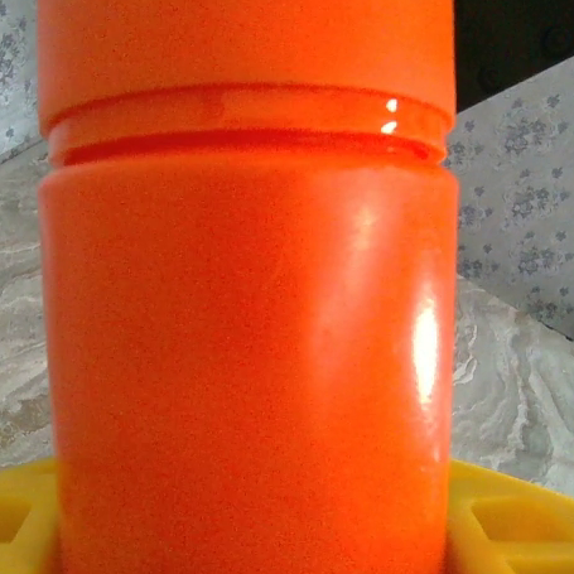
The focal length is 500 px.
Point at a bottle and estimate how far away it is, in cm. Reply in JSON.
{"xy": [245, 365], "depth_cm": 4.9}
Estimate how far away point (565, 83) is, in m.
0.527
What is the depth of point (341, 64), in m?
0.047
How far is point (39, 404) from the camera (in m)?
0.376
